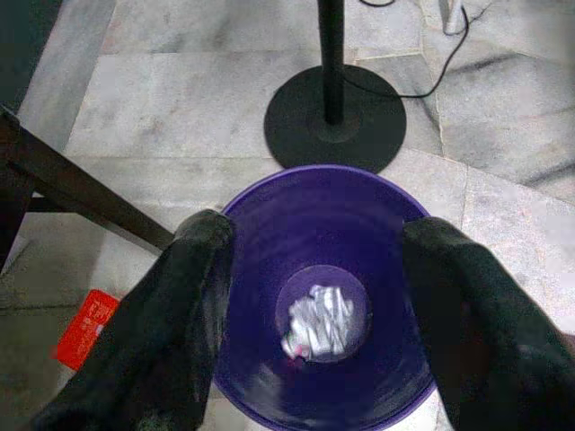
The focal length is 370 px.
Depth difference? point column 82, row 95 vs. the purple bin at column 261, row 225. Tell me briefly.
Around 405 mm, I think.

Depth difference? point column 225, row 79 vs. point column 439, row 150. Tell me briefly.
Around 120 mm, I think.

Depth difference? point column 127, row 258 vs. point column 311, row 233. Tell me briefly.
Around 185 mm, I think.

